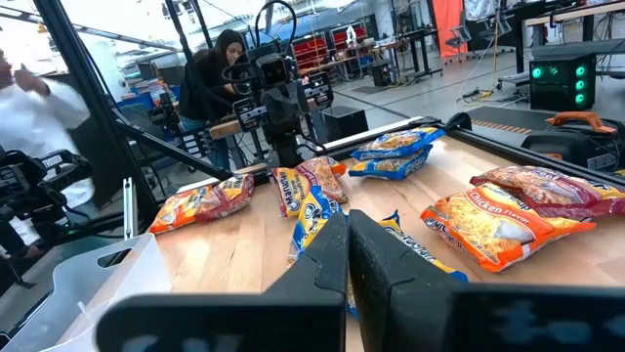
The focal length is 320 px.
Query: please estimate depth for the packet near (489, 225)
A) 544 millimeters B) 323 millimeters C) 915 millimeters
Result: B)
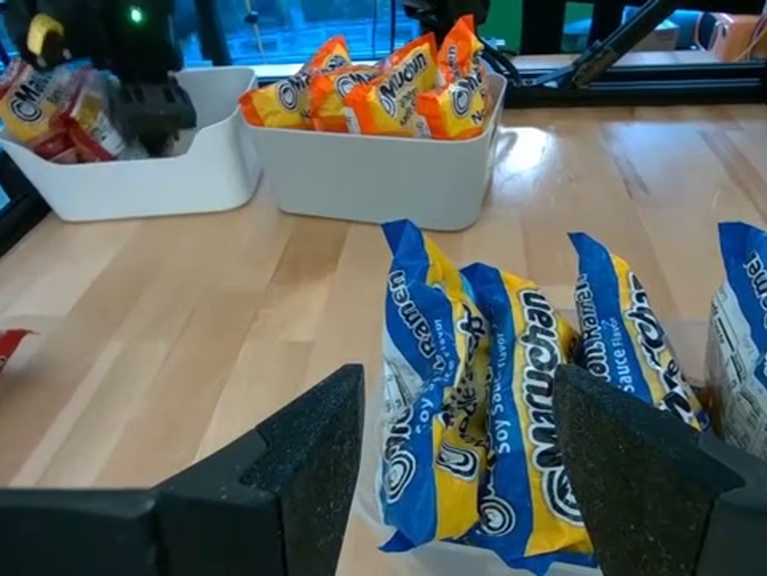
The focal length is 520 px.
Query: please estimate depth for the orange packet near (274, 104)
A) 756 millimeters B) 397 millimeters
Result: B)
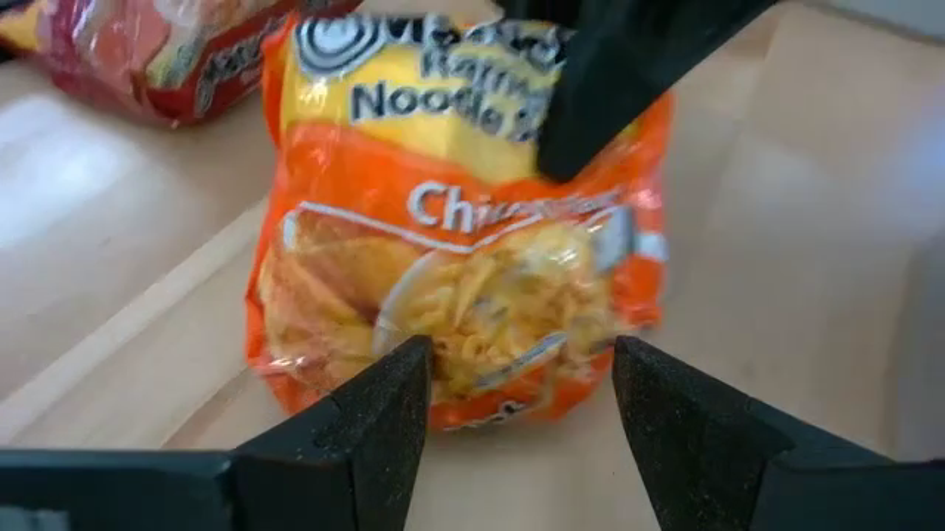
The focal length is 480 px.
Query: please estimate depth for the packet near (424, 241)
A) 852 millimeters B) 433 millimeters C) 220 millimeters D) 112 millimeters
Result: D)
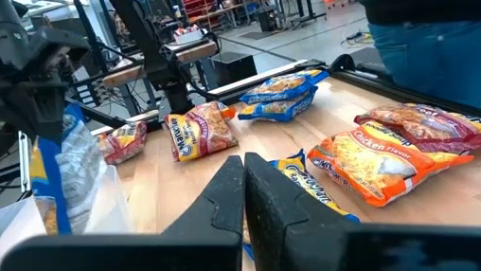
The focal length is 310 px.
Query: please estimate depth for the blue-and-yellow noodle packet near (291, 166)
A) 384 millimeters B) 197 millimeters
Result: A)
